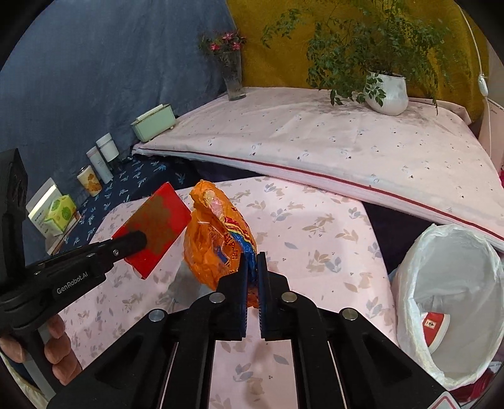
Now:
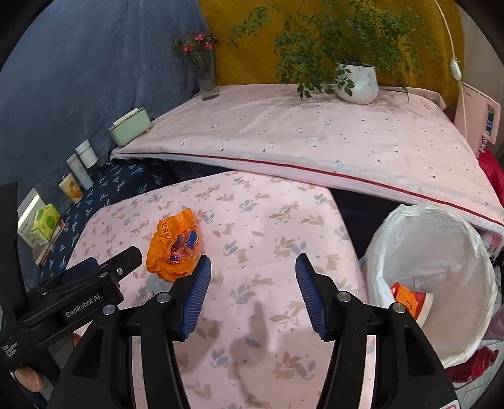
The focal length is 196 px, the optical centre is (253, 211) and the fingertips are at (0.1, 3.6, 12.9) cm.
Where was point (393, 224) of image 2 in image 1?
[424, 244]
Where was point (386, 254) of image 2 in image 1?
[417, 275]
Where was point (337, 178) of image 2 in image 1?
[371, 192]
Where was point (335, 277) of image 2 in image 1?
[368, 295]
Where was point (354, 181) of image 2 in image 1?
[388, 197]
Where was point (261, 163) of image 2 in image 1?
[294, 170]
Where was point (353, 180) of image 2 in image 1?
[387, 196]
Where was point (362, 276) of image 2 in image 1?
[391, 295]
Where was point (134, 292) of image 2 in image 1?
[153, 298]
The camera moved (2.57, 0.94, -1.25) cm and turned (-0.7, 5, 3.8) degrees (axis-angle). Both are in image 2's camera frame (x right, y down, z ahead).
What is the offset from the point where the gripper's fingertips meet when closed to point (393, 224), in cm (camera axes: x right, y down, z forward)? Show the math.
Match in image 1: (424, 244)
Lens distortion: too large to triangulate
Depth ≈ 21.5 cm
Right of the camera ≈ 19.1 cm
Down from the camera ≈ 1.7 cm
From the fingertips = (right, down, depth) - fingertips = (19.1, 1.7, 21.5) - (0.1, 3.6, 12.9) = (19.0, -1.9, 8.6) cm
Would closing now pinch that exact spot? no
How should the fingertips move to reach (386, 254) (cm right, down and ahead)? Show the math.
Match in image 1: (417, 275)
Lens distortion: too large to triangulate
Depth ≈ 18.4 cm
Right of the camera ≈ 15.3 cm
Down from the camera ≈ 5.0 cm
From the fingertips = (right, down, depth) - fingertips = (15.3, 5.0, 18.4) - (0.1, 3.6, 12.9) = (15.2, 1.4, 5.5) cm
Would closing now pinch that exact spot? no
